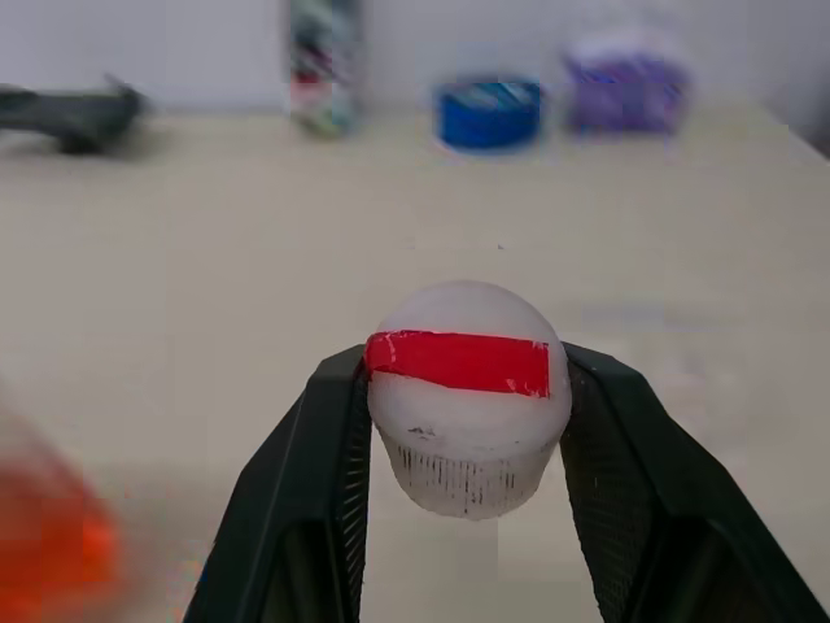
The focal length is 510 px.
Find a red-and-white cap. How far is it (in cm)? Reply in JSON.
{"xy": [466, 435], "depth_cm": 7.4}
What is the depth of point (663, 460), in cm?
6.2
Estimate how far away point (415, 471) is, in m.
0.080
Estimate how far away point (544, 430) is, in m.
0.074
